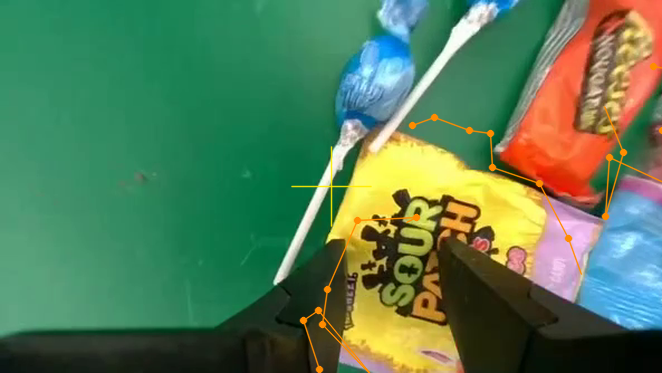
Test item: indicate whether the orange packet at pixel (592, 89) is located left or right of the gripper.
Right
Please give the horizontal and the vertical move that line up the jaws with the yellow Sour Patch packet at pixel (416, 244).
Right: 0.3 in and up: 0.3 in
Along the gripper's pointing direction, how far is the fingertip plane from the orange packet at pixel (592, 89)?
Approx. 0.3 in
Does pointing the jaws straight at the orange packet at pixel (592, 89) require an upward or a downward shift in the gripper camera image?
Up
